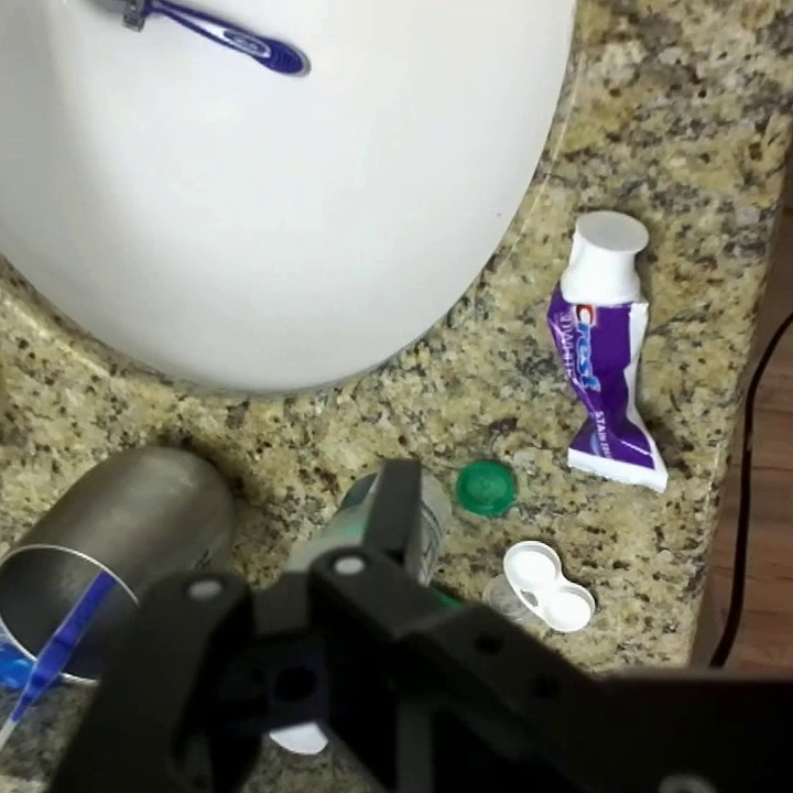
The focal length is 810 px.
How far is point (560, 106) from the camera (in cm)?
35.3
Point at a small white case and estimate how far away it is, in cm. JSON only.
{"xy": [550, 587], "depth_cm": 45.2}
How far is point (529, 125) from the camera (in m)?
0.36
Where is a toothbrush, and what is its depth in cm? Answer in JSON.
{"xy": [68, 629], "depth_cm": 40.9}
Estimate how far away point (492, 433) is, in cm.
42.9
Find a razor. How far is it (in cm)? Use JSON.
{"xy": [234, 36], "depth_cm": 37.6}
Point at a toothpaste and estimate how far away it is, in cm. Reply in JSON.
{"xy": [601, 362], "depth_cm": 36.8}
